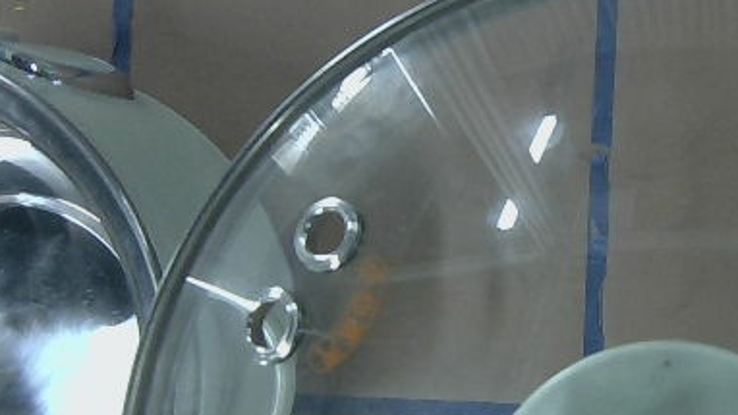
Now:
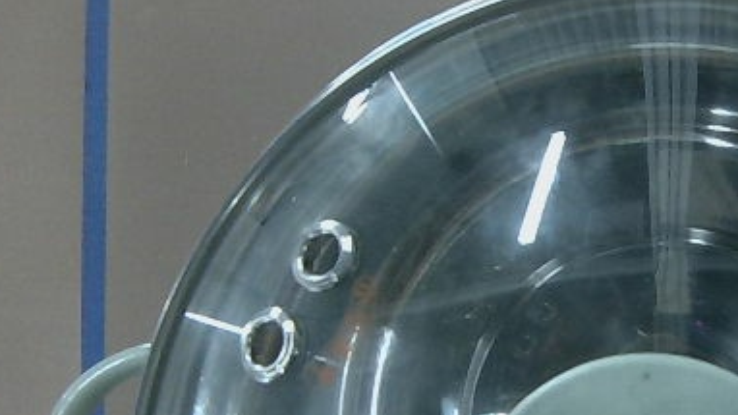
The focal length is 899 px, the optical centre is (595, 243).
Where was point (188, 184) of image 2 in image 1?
out of view
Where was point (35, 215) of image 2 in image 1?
out of view
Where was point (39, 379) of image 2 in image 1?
out of view
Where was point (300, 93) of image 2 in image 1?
out of view
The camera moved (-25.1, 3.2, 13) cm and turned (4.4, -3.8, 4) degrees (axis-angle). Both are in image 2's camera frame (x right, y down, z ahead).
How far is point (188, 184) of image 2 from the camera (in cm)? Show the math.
Same point in image 1: out of view, so can't triangulate
Depth by eye: about 35.4 cm
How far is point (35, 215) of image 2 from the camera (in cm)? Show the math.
Same point in image 1: out of view, so can't triangulate
Depth by eye: about 36.0 cm
